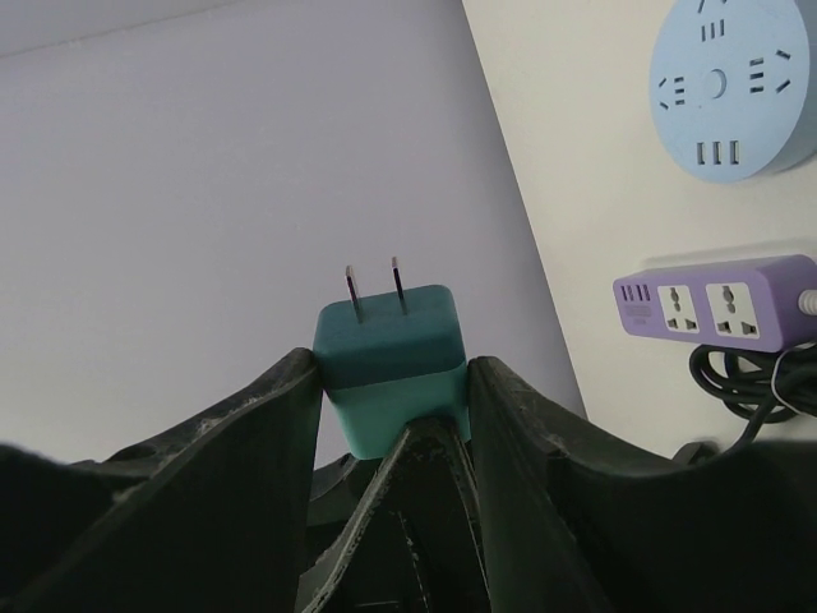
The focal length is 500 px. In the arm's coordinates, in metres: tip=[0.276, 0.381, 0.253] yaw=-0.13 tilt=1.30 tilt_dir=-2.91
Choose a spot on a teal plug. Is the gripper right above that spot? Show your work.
Teal plug: at (389, 351)
Spot straight below the gripper: right of the image
Error right in the image ≈ 0.000 m
Error up in the image ≈ 0.017 m
Image right, in the arm's axes = (cos(yaw), sin(yaw)) = (cos(-0.13), sin(-0.13)) = (0.992, -0.130)
Image up, in the arm's axes = (-sin(yaw), cos(yaw)) = (0.130, 0.992)
Move = error right × image right + error up × image up = 0.000 × (0.992, -0.130) + 0.017 × (0.130, 0.992) = (0.002, 0.017) m
New position = tip + move = (0.276, 0.381) + (0.002, 0.017) = (0.278, 0.398) m
Distance to move = √(0.002² + 0.017²) = 0.017 m
Lined up (within 0.02 m)? 0.017 < 0.02, so yes
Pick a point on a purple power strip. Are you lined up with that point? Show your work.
Purple power strip: at (738, 305)
Spot straight below the gripper: right of the image
Error right in the image ≈ -0.007 m
Error up in the image ≈ -0.127 m
Image right, in the arm's axes = (cos(yaw), sin(yaw)) = (cos(-0.13), sin(-0.13)) = (0.992, -0.130)
Image up, in the arm's axes = (-sin(yaw), cos(yaw)) = (0.130, 0.992)
Move = error right × image right + error up × image up = -0.007 × (0.992, -0.130) + (-0.127) × (0.130, 0.992) = (-0.023, -0.125) m
New position = tip + move = (0.276, 0.381) + (-0.023, -0.125) = (0.253, 0.256) m
Distance to move = √((-0.023)² + (-0.125)²) = 0.127 m
Lined up (within 0.02 m)? 0.127 ≥ 0.02, so no
